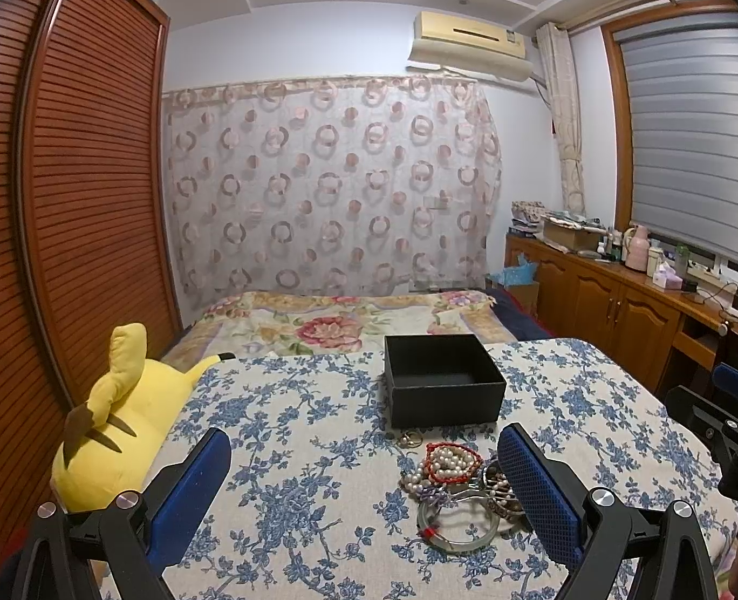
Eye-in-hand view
How far does point (x=401, y=62) lie from the point of view of this shot? (Unit: m)
Estimated at 1.88 metres.
Report the depth value at point (x=375, y=99). (Unit: m)
It's 1.94 metres away.
From point (x=441, y=528), how far is point (x=401, y=62)? (Unit: m)
2.49 metres or so.
Tell me how far into the scene point (x=418, y=131) sits, measured from the camera. (Unit: m)
Estimated at 2.04 metres.
Does the camera see point (x=453, y=184) from a shorter distance than point (x=595, y=352)? (Y/N)
N
In this picture, how far from the camera is point (x=400, y=362)? (Unit: m)
About 0.45 metres.
